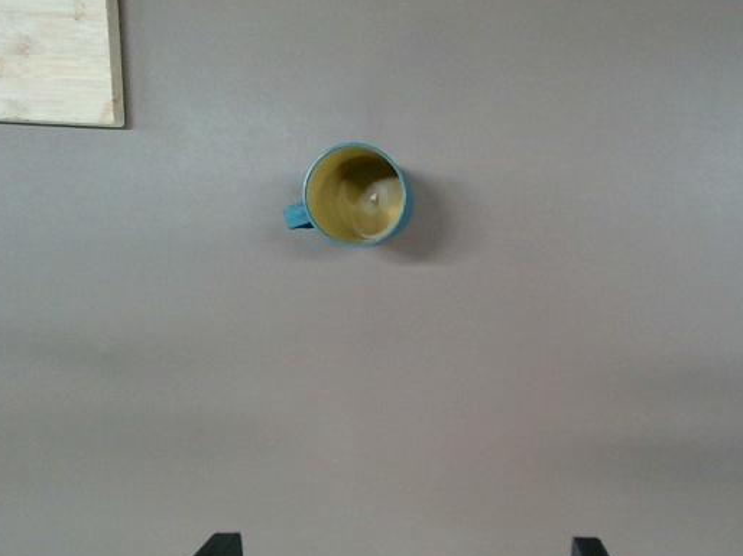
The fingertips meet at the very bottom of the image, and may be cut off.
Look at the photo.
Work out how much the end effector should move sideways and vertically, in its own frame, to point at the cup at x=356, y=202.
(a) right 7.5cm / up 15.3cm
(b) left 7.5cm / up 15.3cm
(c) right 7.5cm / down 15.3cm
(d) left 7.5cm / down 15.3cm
(b)
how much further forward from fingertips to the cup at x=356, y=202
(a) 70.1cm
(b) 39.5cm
(b)
